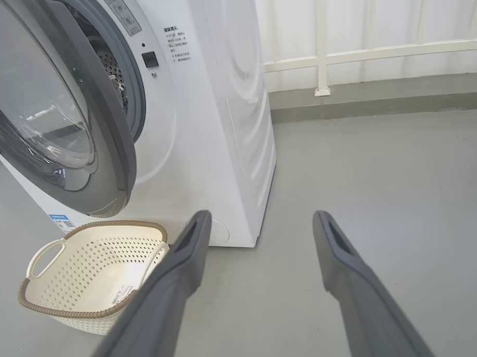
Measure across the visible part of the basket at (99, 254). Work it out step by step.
Real size ≈ 23.3 cm
Endpoints: (52, 317), (126, 220)
Apparent size = √((126 − 52)² + (317 − 220)²) = 122 px
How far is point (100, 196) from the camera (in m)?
0.410
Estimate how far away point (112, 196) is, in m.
0.387
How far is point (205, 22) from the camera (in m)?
0.364
